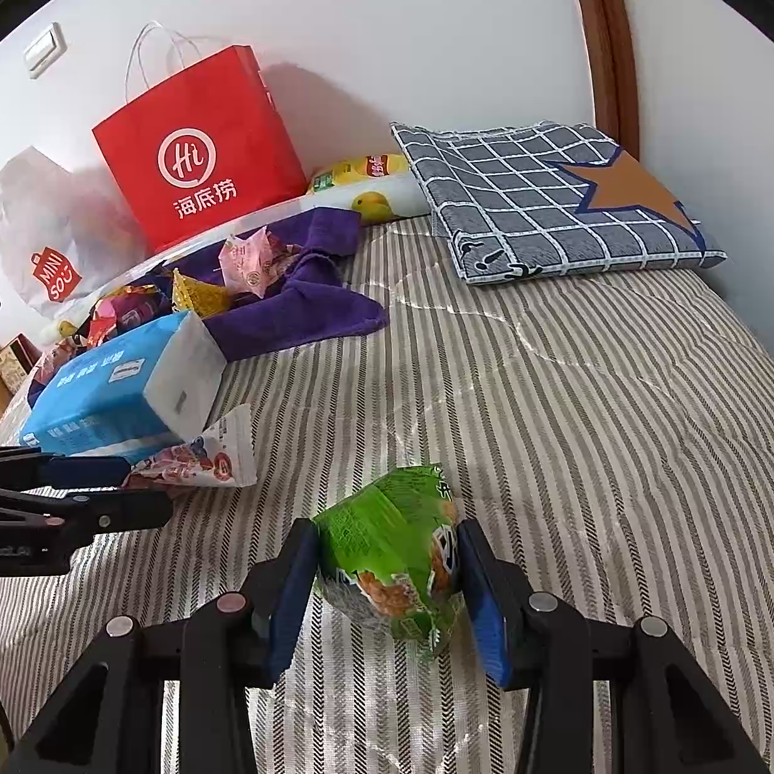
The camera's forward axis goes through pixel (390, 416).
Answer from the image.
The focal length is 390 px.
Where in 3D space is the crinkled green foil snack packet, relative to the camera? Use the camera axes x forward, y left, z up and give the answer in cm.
(9.9, -0.1, -3.0)

